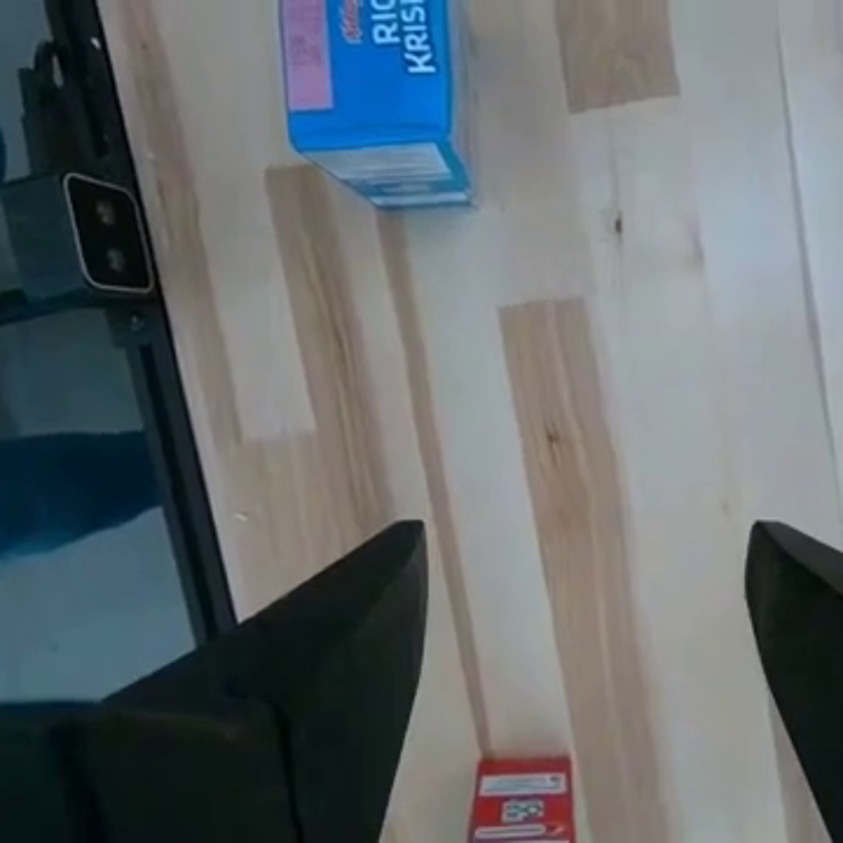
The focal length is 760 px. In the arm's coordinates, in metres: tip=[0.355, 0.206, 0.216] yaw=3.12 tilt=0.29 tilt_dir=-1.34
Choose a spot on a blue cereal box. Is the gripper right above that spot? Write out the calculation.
Blue cereal box: pixel (368, 73)
Spot straight below the gripper: (584, 430)
Offset right in the image ≈ -0.059 m
Offset up in the image ≈ 0.104 m
Image right, in the arm's axes = (cos(yaw), sin(yaw)) = (cos(3.12), sin(3.12)) = (-1.000, 0.022)
Image up, in the arm's axes = (-sin(yaw), cos(yaw)) = (-0.022, -1.000)
Move = offset right × image right + offset up × image up = -0.059 × (-1.000, 0.022) + 0.104 × (-0.022, -1.000) = (0.057, -0.105) m
Target = tip + move = (0.355, 0.206) + (0.057, -0.105) = (0.412, 0.101) m
Length of the move = √(0.057² + (-0.105)²) = 0.119 m
Lined up (within 0.02 m)? 0.119 ≥ 0.02, so no
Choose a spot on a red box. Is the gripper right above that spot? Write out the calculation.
Red box: pixel (525, 787)
Spot straight below the gripper: (584, 430)
Offset right in the image ≈ -0.024 m
Offset up in the image ≈ -0.154 m
Image right, in the arm's axes = (cos(yaw), sin(yaw)) = (cos(3.12), sin(3.12)) = (-1.000, 0.022)
Image up, in the arm's axes = (-sin(yaw), cos(yaw)) = (-0.022, -1.000)
Move = offset right × image right + offset up × image up = -0.024 × (-1.000, 0.022) + (-0.154) × (-0.022, -1.000) = (0.027, 0.153) m
Target = tip + move = (0.355, 0.206) + (0.027, 0.153) = (0.382, 0.359) m
Length of the move = √(0.027² + 0.153²) = 0.155 m
Lined up (within 0.02 m)? 0.155 ≥ 0.02, so no
